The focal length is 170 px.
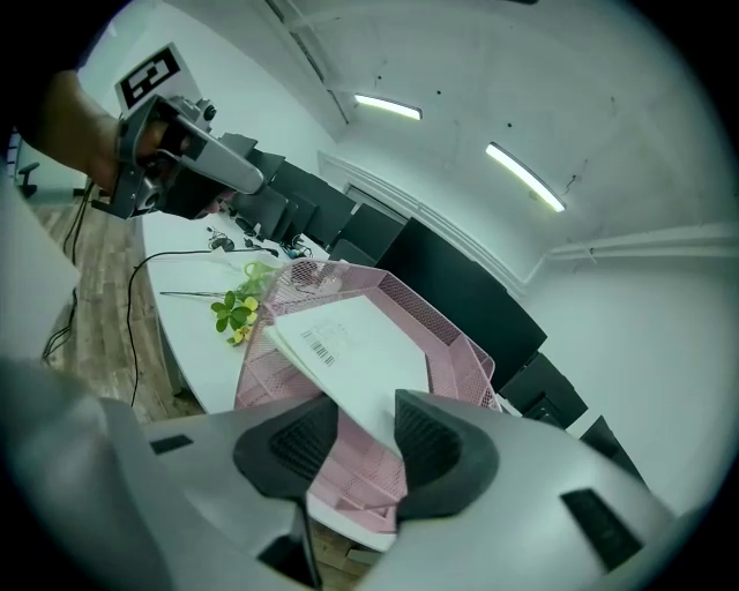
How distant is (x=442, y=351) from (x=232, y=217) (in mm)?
1207

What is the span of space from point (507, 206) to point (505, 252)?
85.3cm

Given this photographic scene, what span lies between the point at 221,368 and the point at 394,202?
11.894ft

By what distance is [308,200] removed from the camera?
0.92 metres

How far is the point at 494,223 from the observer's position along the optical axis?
259.3 cm

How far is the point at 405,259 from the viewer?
0.46 m

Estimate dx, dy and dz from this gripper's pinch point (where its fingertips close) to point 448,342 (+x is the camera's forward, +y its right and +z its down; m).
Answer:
(0.257, 0.182, 0.043)

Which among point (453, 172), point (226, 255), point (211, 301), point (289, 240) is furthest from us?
point (453, 172)

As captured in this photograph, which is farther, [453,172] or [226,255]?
[453,172]

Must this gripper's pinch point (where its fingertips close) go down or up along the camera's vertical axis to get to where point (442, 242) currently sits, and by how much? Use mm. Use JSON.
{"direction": "up", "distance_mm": 202}

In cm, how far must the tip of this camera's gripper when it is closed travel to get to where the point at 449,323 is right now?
31.4

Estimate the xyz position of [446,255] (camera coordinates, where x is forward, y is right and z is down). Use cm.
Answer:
(42.8, 20.0, -11.5)

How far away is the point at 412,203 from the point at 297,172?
256.0 cm

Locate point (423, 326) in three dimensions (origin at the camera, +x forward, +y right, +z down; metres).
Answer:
(0.380, 0.119, 0.060)

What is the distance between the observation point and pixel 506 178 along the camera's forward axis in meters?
2.11

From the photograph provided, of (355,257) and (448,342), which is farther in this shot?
(355,257)

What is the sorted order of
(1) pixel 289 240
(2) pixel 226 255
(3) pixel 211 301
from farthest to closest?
(1) pixel 289 240
(2) pixel 226 255
(3) pixel 211 301

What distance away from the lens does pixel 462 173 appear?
2.56 metres

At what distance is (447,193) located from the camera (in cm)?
275.6

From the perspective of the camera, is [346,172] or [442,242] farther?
[346,172]

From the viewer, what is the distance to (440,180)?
2.74 meters

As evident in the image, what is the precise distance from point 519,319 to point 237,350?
0.69m

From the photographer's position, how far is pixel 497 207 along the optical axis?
2.50 meters

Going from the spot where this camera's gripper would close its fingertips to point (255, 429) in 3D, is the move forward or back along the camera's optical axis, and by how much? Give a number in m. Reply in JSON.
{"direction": "back", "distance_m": 0.059}

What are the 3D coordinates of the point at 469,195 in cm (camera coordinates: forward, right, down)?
(263.1, 179.8, -188.7)

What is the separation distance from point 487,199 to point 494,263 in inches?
46.99

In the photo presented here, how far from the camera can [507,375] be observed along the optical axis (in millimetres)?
409
